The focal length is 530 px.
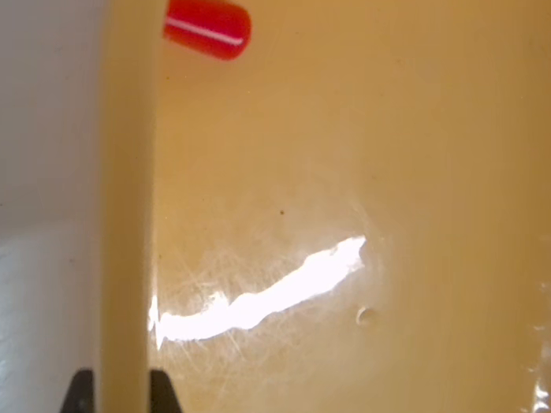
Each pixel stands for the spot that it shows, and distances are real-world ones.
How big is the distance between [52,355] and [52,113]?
0.055 meters

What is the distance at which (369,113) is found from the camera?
14.1 centimetres

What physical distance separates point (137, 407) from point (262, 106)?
0.069 metres

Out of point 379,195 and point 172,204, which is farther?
point 379,195

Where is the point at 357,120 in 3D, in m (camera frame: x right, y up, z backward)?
(0.019, 0.021, -0.140)

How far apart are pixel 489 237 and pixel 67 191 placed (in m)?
0.120

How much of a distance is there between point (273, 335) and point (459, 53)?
0.082m

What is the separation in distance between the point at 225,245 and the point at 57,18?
0.064m

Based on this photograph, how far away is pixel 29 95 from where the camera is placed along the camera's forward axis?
100 millimetres

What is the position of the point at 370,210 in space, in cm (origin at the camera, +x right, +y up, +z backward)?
(2.2, 0.0, -15.2)

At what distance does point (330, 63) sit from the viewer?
129 millimetres

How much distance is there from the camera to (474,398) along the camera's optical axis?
0.196 metres

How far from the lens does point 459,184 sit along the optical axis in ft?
0.535

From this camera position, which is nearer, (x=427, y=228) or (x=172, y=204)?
(x=172, y=204)

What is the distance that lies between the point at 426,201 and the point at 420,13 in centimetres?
4.8

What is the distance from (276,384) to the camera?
0.156 m

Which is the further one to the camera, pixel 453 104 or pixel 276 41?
pixel 453 104

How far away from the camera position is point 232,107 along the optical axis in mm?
121

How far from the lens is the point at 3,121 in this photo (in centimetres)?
9.9

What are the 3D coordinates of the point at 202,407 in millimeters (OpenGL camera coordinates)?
(-20, -47, -147)

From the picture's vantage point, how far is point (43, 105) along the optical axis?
0.337 feet
